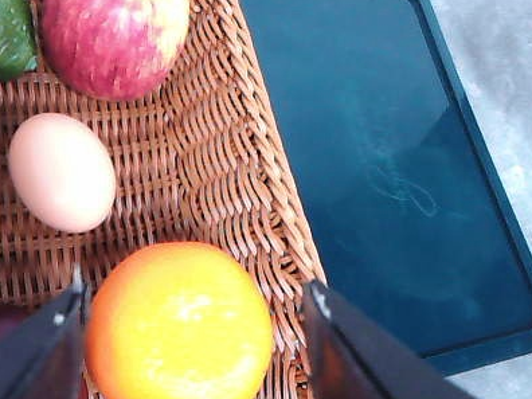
(1) What distance separates the egg located at (59, 164) from the red-yellow apple located at (117, 3)?
A. 2.2 centimeters
B. 7.5 centimeters
C. 1.2 centimeters
D. 4.1 centimeters
Solution: B.
(2) What's the minimum gripper opening that fits around the egg located at (59, 164)?
A. 2.3 centimeters
B. 8.2 centimeters
C. 4.3 centimeters
D. 15.3 centimeters
Solution: C.
